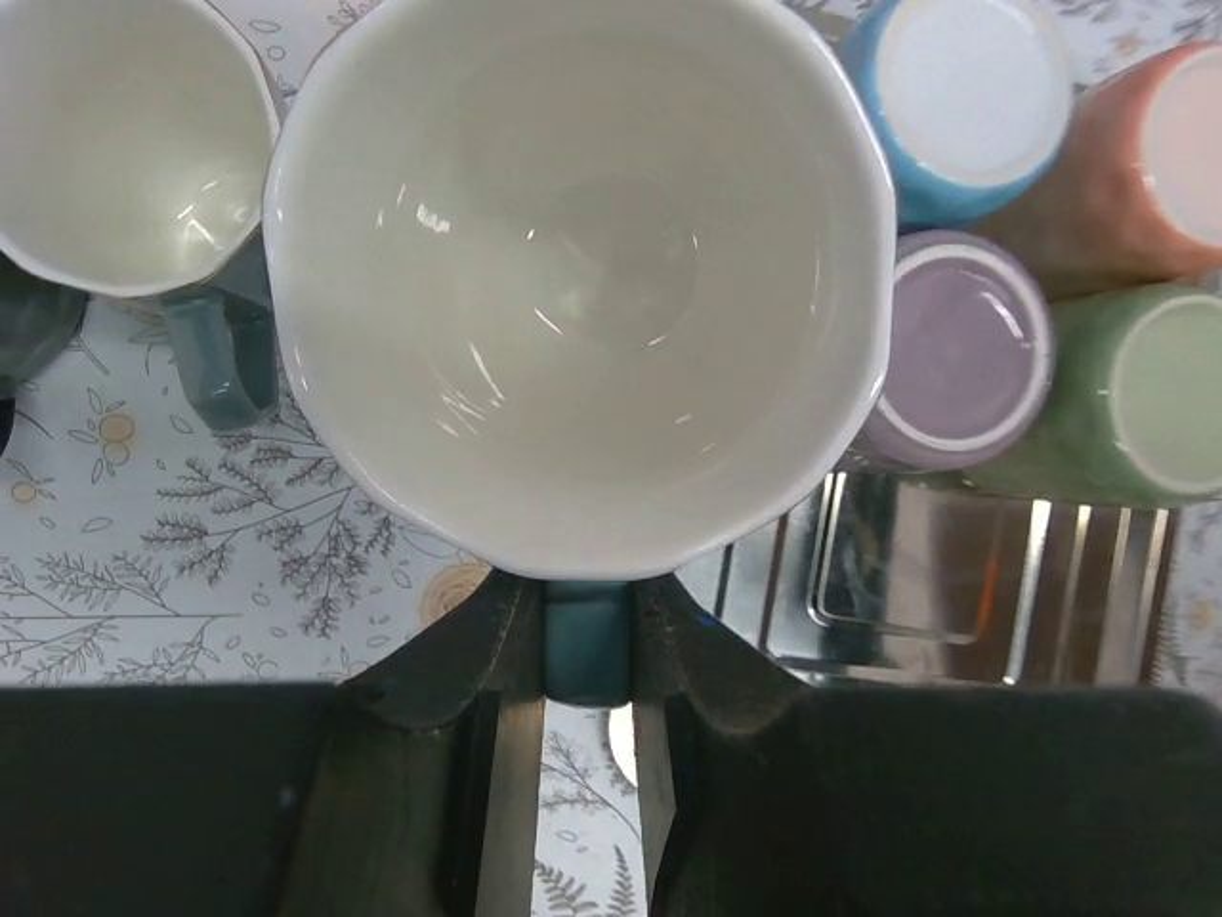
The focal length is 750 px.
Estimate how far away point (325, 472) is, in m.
0.307
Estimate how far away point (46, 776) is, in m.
0.031
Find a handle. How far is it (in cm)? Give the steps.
Position in the image: (222, 335)
Opposite edges: (212, 288), (240, 427)
Size in pixels = sqrt((240 - 212)^2 + (427 - 288)^2) = 142 px
True size: about 3.9 cm
Depth = focal length * true size / size in pixels = 750 * 3.9 / 142 = 20.6 cm
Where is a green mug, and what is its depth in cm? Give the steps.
Position in the image: (1127, 434)
Opposite edges: (1092, 297), (1092, 503)
Size in pixels = 503 - 297 = 206 px
True size: about 7.8 cm
Depth = focal length * true size / size in pixels = 750 * 7.8 / 206 = 28.4 cm
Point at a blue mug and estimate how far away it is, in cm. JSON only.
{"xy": [965, 81], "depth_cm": 24.6}
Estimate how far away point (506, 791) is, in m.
0.068
